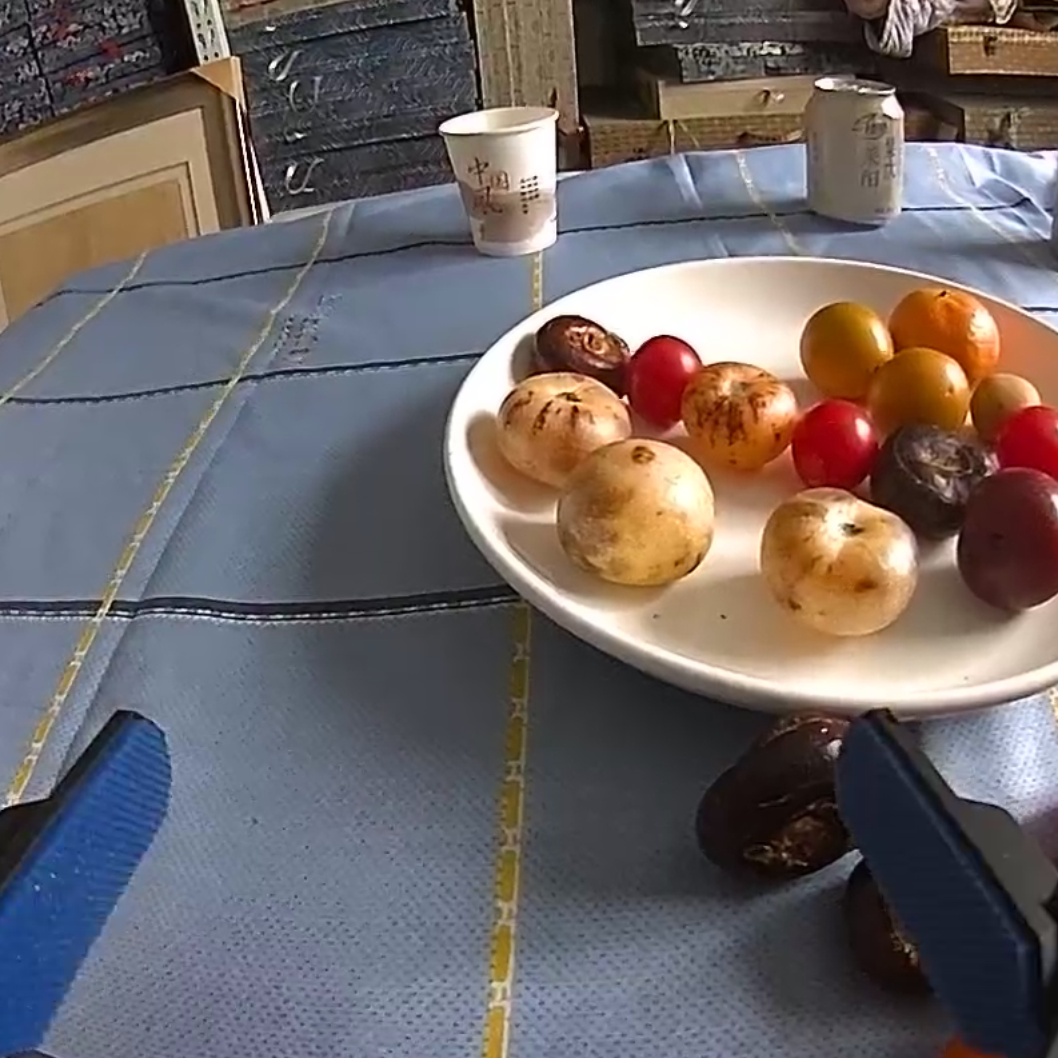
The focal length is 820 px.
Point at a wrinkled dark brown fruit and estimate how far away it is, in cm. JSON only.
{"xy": [767, 814], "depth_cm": 15.2}
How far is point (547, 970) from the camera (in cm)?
16.2
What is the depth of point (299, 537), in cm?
29.9
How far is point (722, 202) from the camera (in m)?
0.530
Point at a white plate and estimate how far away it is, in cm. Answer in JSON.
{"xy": [715, 634], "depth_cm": 22.2}
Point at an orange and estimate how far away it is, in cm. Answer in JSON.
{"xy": [946, 320], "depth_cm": 27.8}
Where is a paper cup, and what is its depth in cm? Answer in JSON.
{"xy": [500, 151], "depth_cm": 45.1}
